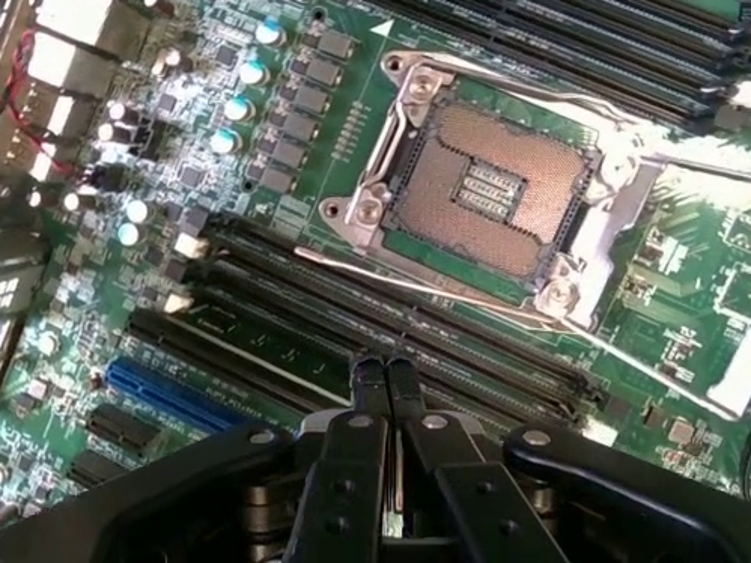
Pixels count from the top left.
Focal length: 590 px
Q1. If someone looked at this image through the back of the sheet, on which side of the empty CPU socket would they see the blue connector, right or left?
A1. Right

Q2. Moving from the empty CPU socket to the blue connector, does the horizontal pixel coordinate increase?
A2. No

